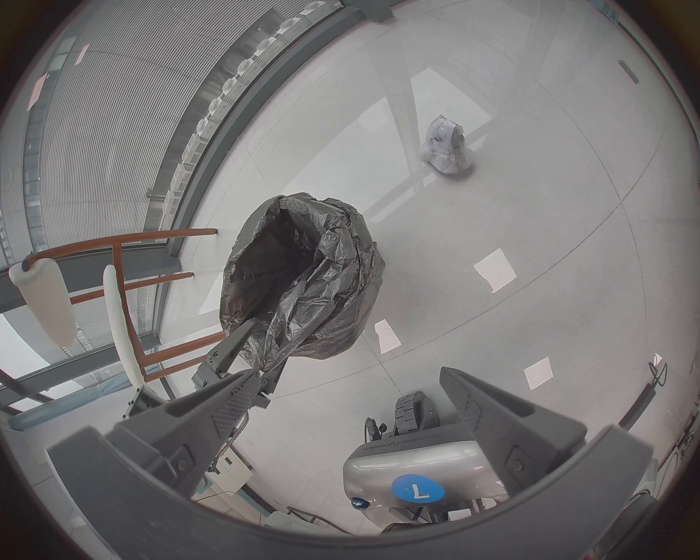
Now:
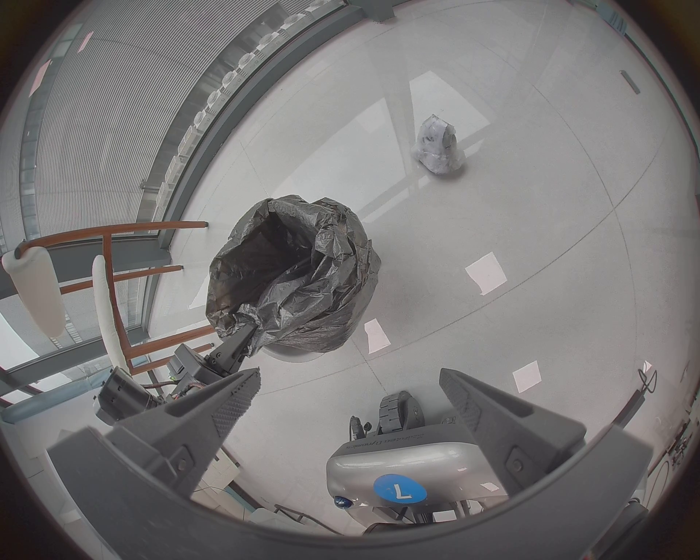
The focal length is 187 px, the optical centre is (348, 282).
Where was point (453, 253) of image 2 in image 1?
[464, 252]
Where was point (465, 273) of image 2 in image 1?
[475, 272]
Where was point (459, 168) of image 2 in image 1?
[468, 168]
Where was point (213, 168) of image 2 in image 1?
[220, 175]
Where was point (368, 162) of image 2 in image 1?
[375, 163]
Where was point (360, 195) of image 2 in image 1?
[366, 195]
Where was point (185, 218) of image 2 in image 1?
[194, 225]
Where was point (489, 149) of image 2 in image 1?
[495, 146]
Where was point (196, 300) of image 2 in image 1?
[206, 305]
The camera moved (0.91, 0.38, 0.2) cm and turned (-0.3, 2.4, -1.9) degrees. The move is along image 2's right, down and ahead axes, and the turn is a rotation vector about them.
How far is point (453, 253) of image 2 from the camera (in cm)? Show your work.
In image 1: (464, 252)
Lens distortion: too large to triangulate
Estimated depth ≈ 35.5 cm
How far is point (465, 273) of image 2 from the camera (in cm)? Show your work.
In image 1: (475, 272)
Lens distortion: too large to triangulate
Estimated depth ≈ 35.2 cm
